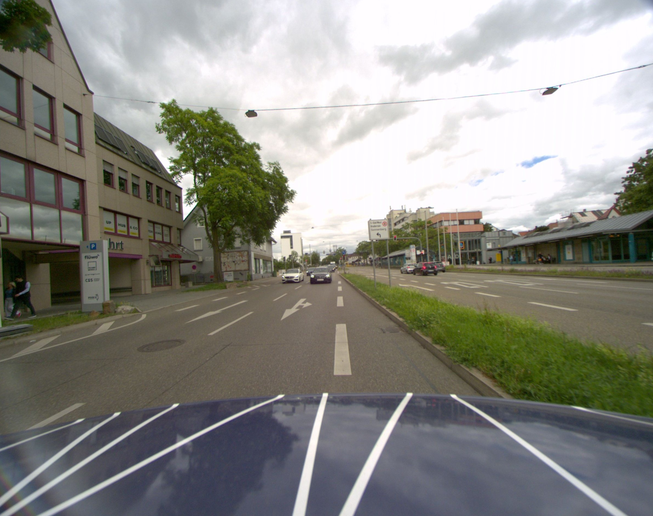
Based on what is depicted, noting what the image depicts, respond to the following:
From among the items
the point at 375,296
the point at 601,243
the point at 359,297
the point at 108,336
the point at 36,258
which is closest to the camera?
the point at 108,336

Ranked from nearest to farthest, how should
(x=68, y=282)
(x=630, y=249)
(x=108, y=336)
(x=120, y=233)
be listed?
(x=108, y=336) → (x=120, y=233) → (x=68, y=282) → (x=630, y=249)

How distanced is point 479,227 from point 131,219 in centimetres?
8384

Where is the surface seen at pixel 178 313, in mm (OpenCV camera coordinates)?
(-5942, 2248, 9884)

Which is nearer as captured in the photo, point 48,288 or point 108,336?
point 108,336

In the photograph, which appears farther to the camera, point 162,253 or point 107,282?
point 162,253

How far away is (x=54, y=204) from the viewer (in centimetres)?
1257

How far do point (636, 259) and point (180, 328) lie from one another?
3938 centimetres

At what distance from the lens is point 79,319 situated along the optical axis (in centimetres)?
875

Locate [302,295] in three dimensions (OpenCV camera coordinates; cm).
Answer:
(-142, 221, 1456)

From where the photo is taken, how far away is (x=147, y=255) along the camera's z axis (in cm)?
2006

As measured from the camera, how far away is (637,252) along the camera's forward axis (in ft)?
82.0

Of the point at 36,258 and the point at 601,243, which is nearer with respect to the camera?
the point at 36,258

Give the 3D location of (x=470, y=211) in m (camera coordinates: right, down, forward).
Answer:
(43.61, -13.82, 76.28)

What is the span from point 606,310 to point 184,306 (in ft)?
50.1

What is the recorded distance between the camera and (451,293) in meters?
10.8

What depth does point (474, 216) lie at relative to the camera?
76.3 meters

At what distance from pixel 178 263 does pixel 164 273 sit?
2021 mm

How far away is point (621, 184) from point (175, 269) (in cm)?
8345

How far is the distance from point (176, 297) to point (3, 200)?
352 inches

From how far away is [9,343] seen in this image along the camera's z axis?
5794 millimetres

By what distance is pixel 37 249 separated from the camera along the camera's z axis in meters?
11.4

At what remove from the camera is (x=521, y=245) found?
38.5 meters
